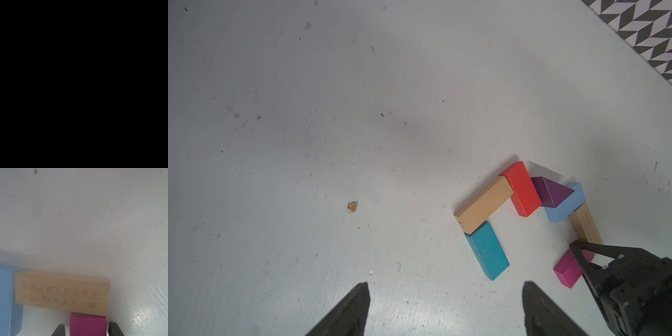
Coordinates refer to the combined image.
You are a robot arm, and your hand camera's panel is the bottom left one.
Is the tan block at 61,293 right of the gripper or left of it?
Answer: left
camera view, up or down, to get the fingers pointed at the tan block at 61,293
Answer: up
